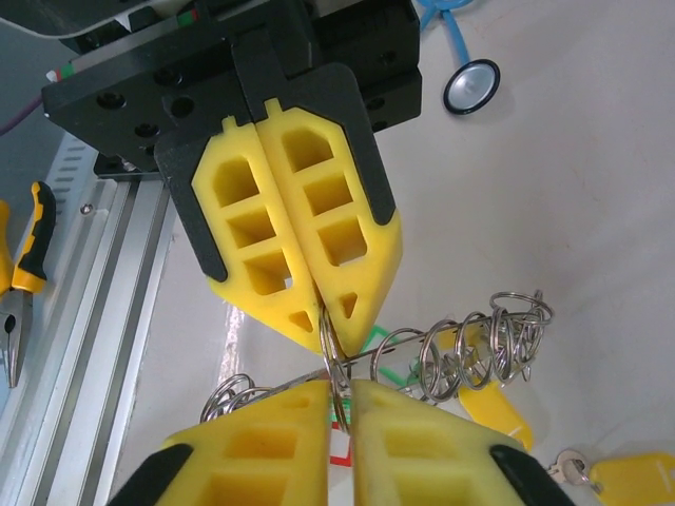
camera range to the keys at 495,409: 0.23 m
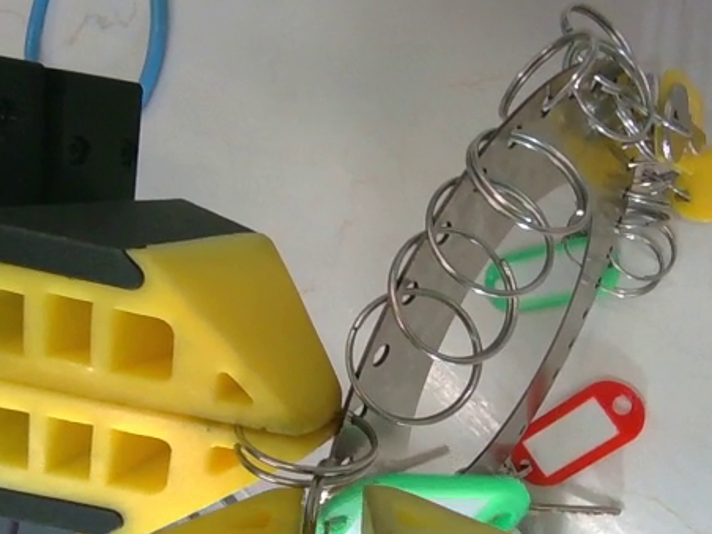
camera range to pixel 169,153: 0.35 m
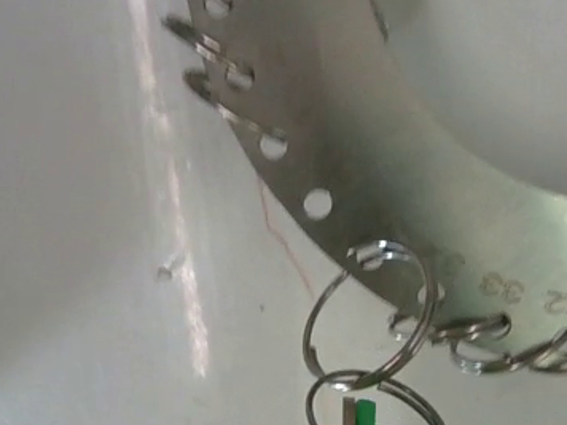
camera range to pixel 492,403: 0.13 m
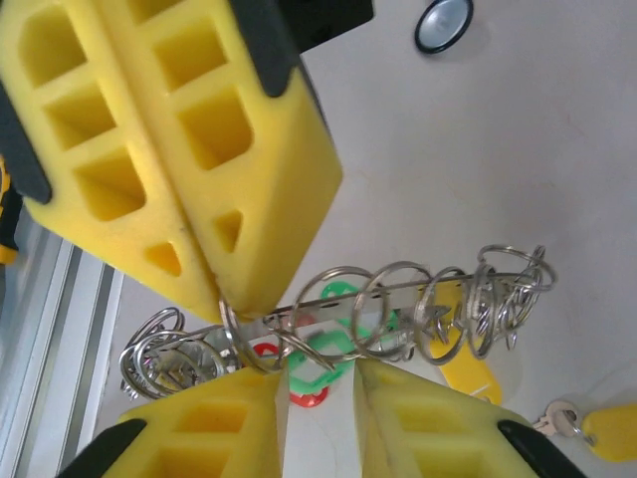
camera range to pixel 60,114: 0.06 m
